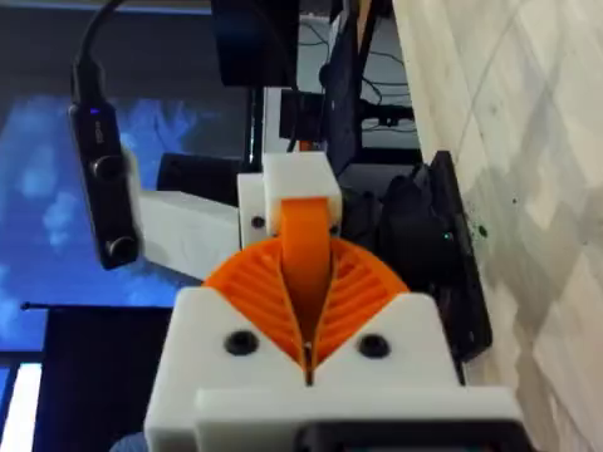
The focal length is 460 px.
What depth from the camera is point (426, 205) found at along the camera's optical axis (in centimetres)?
49.5

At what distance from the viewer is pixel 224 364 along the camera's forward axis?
0.132 metres

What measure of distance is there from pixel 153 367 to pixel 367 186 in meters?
1.451

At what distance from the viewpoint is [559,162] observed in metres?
0.289

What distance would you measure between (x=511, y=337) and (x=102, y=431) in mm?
1461

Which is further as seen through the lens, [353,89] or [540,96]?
[353,89]

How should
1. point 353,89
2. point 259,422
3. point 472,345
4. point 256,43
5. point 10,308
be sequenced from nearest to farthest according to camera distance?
point 259,422, point 472,345, point 353,89, point 256,43, point 10,308

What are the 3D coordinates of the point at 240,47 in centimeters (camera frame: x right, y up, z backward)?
(-25.2, 74.1, -188.4)

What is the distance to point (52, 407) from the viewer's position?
1452 mm

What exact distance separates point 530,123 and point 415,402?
274 mm

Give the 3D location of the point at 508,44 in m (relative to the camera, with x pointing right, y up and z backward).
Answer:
(0.158, 0.139, -0.352)

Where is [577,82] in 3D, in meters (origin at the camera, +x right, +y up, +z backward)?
(0.164, 0.086, -0.273)

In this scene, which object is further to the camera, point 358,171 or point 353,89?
point 358,171

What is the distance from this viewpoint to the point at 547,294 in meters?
0.301

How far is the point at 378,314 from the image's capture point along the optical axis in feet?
0.507

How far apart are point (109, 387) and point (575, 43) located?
1587 millimetres

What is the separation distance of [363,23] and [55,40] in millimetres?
2552

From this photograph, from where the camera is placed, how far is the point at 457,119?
1.463ft

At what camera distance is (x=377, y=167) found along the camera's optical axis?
2.548 metres

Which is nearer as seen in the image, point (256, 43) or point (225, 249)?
point (225, 249)

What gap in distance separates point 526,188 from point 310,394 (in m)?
0.272

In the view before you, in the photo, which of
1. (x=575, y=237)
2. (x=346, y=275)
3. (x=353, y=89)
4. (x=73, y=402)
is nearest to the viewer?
(x=346, y=275)

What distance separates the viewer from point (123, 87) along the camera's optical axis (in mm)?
2816
